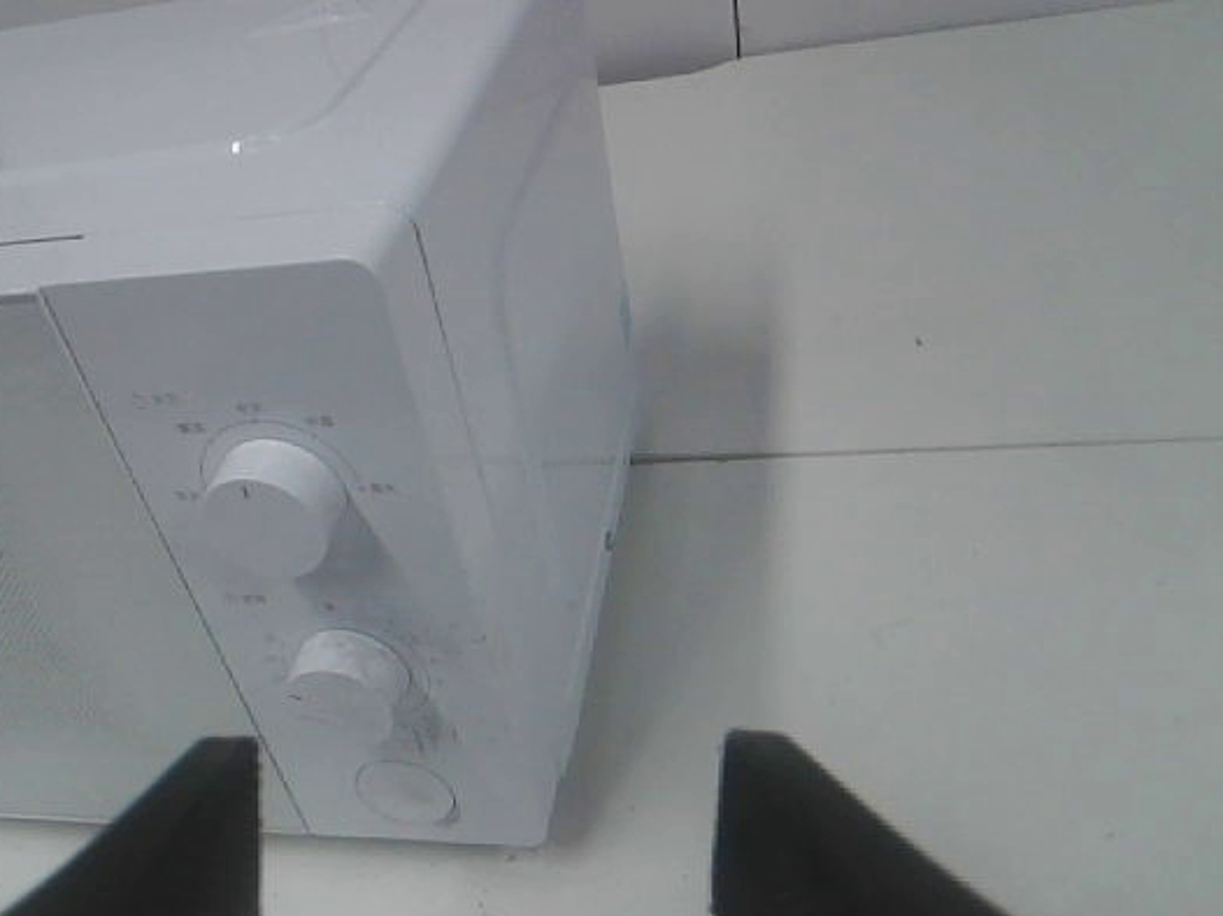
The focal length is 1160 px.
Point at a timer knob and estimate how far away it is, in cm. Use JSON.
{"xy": [270, 501], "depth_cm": 30.5}
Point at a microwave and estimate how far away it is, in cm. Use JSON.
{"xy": [189, 373], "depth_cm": 30.2}
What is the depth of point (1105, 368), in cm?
58.5
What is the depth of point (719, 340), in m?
0.678
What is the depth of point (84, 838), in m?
0.487
